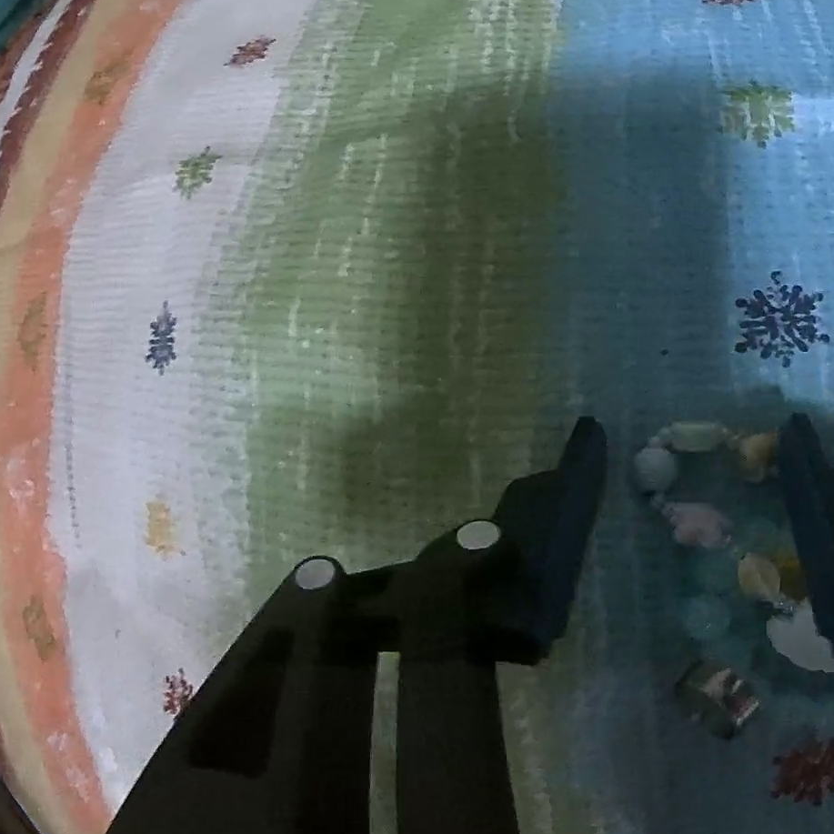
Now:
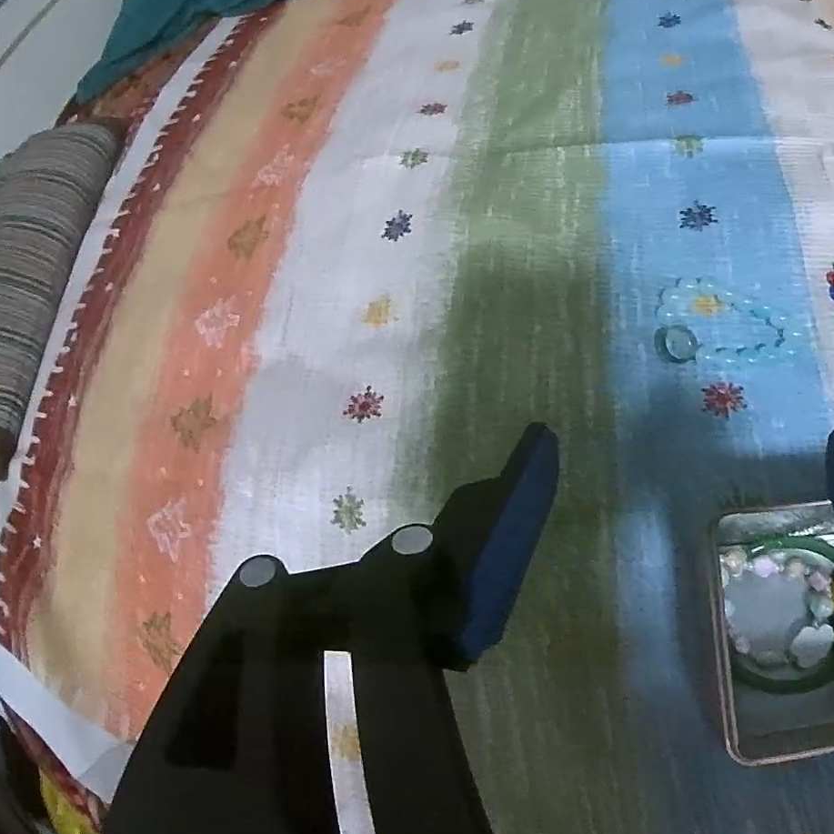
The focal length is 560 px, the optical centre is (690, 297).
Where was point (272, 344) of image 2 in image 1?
[70, 547]
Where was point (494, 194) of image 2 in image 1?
[314, 260]
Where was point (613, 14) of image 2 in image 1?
out of view
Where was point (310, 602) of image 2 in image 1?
on the gripper
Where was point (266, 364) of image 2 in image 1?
[72, 580]
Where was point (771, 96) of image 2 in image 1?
out of view
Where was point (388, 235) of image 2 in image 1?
[157, 359]
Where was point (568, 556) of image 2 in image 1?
out of view
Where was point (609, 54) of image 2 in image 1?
out of view
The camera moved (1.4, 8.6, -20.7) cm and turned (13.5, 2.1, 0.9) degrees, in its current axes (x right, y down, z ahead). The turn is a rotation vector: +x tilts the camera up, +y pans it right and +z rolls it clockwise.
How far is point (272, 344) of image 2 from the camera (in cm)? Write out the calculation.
Same point in image 1: (70, 547)
Lens distortion: too large to triangulate
Estimated depth ≈ 26.0 cm
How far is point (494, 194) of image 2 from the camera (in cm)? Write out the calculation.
Same point in image 1: (314, 260)
Lens distortion: too large to triangulate
Estimated depth ≈ 33.0 cm
